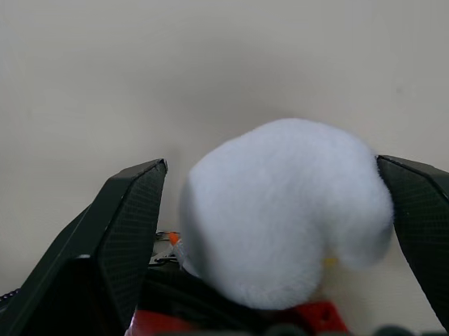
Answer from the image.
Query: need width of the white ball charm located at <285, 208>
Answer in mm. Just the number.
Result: 64
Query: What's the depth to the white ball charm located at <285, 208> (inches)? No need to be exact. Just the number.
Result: 3
